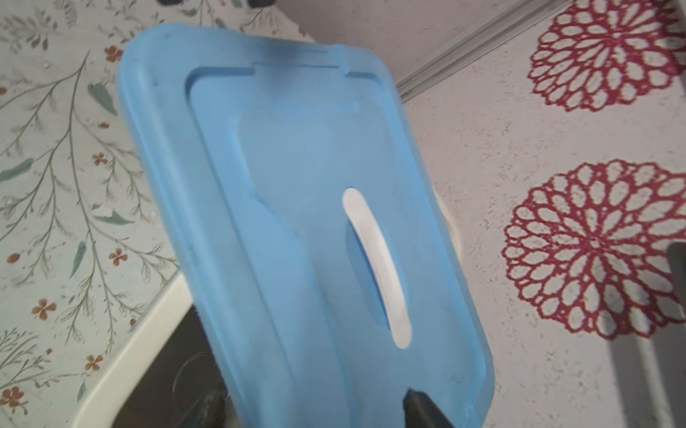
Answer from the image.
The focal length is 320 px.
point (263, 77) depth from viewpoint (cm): 20.1
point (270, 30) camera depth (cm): 48.8
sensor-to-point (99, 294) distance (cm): 25.1
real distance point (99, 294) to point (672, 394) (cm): 55.0
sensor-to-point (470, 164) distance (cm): 57.7
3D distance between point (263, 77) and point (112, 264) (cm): 20.7
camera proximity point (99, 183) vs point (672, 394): point (99, 183)
